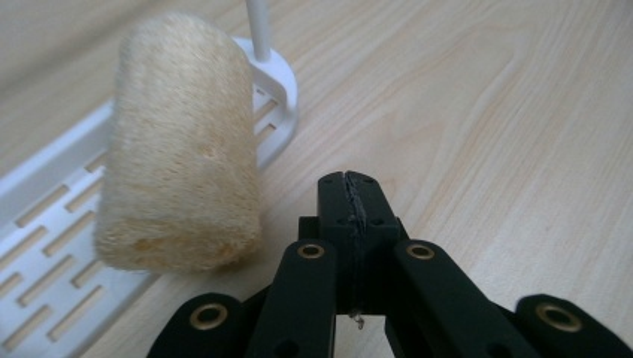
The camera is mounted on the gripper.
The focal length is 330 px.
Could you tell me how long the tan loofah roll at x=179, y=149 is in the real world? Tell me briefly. Around 3.4in, longest side.
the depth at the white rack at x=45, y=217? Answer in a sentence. The camera is 5.1in from the white rack at x=45, y=217.
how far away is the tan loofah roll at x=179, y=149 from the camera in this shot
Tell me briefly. Approximately 3.7in.
